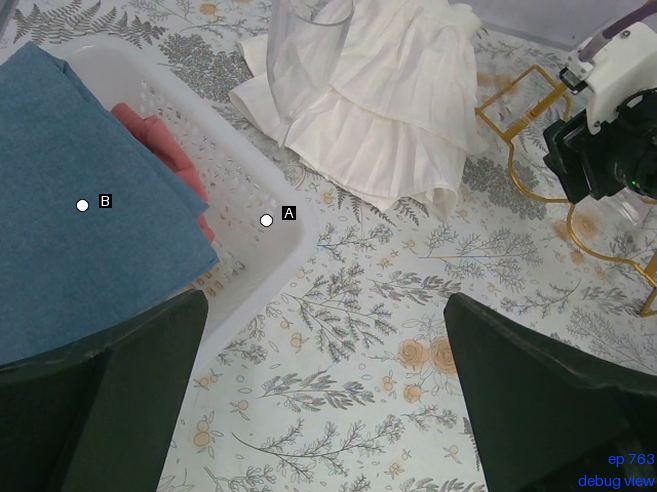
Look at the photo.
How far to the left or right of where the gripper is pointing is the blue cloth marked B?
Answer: 0.173 meters left
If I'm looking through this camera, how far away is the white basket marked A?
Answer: 0.343 meters
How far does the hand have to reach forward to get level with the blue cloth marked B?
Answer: 0.124 meters
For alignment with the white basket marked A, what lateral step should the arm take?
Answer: 0.051 meters left
